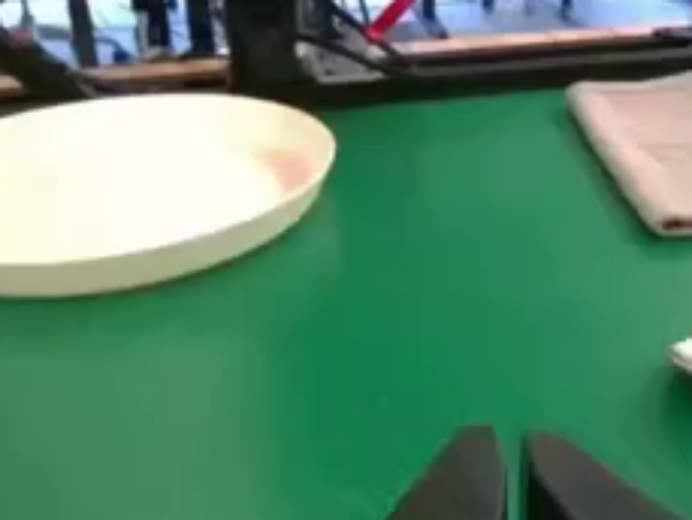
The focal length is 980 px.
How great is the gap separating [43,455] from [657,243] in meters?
0.275

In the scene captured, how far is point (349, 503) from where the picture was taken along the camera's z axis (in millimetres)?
303

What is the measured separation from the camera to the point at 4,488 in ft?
1.078

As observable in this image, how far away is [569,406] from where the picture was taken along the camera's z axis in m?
0.336

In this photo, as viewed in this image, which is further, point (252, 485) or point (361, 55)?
point (361, 55)

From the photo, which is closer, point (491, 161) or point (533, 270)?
point (533, 270)

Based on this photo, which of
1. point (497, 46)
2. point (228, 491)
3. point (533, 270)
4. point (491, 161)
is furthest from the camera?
point (497, 46)

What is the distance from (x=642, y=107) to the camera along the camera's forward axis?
598 mm

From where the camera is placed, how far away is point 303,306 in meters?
0.421

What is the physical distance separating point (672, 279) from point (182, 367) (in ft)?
0.673

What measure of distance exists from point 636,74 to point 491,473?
0.640 meters

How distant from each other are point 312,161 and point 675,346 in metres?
0.244

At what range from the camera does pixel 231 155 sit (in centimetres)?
57.7

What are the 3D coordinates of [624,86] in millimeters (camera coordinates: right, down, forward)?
(183, -113, 637)

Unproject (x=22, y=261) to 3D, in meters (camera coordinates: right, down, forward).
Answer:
(-0.134, 0.001, 0.428)

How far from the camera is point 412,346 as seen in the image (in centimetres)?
38.4

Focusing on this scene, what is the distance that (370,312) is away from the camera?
1.355 ft

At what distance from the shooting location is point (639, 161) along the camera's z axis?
509 mm

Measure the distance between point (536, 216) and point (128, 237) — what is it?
0.203 meters

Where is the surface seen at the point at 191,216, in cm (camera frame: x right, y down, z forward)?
(-7.7, -2.2, 51.9)

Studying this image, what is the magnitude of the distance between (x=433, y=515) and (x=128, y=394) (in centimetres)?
30.8

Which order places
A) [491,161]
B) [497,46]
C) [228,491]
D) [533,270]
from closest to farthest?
[228,491]
[533,270]
[491,161]
[497,46]

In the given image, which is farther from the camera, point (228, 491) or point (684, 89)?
point (684, 89)
